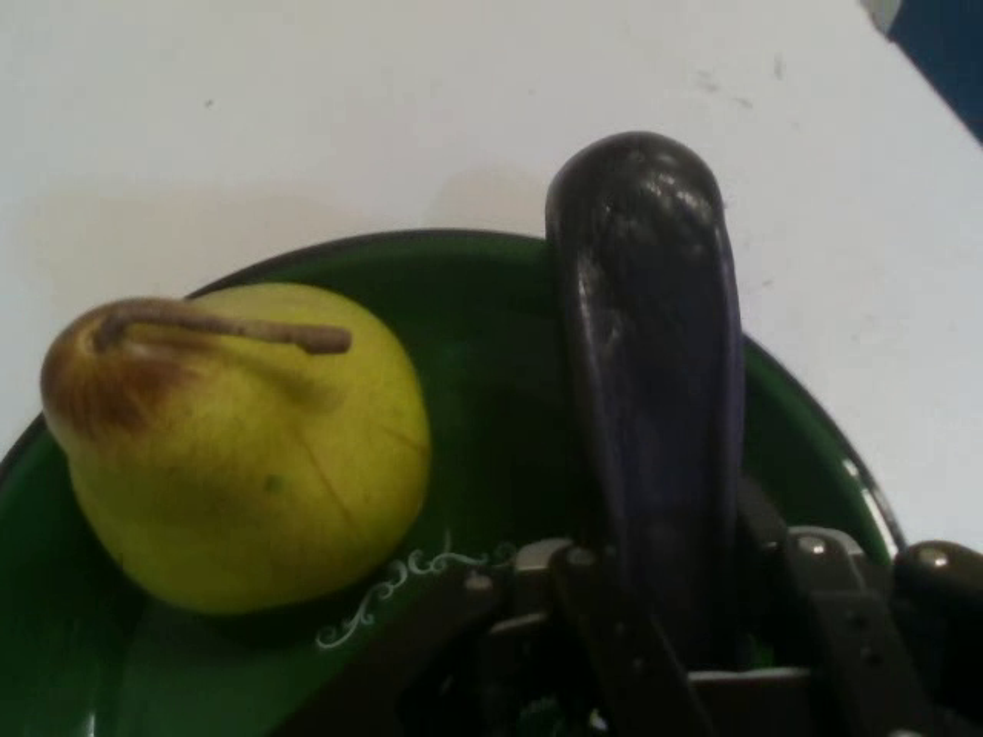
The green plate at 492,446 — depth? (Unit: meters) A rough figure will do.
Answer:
About 0.25 meters.
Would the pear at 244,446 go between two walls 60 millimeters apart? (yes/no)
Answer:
No
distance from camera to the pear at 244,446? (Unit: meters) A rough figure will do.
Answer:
0.18 meters or so.
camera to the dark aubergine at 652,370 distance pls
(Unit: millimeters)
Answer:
That's 165 millimeters.
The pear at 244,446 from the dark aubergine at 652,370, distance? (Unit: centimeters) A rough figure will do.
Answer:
I get 8 centimeters.
